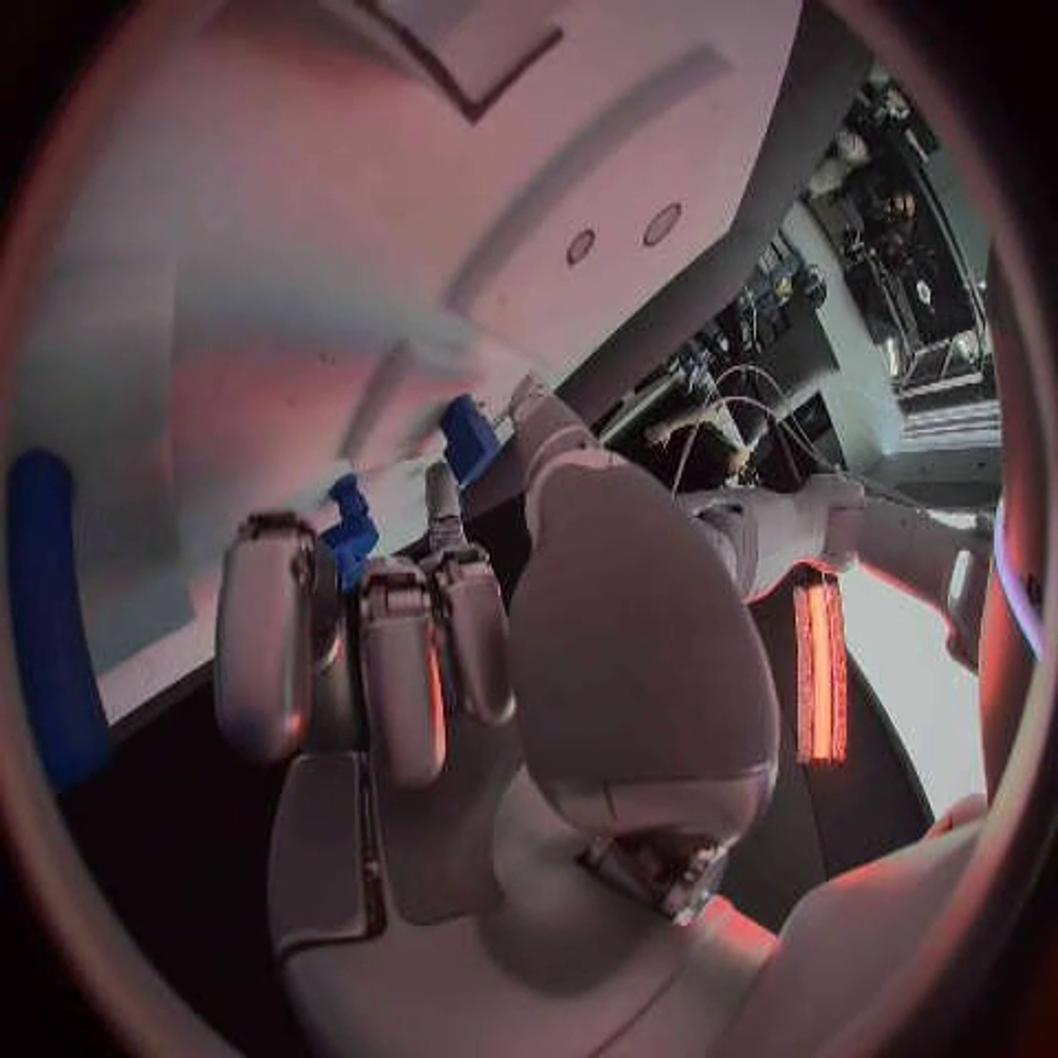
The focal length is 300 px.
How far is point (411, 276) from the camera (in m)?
0.064
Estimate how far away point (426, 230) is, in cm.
5.6
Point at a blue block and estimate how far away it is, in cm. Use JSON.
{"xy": [472, 446], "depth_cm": 12.1}
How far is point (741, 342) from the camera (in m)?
0.561
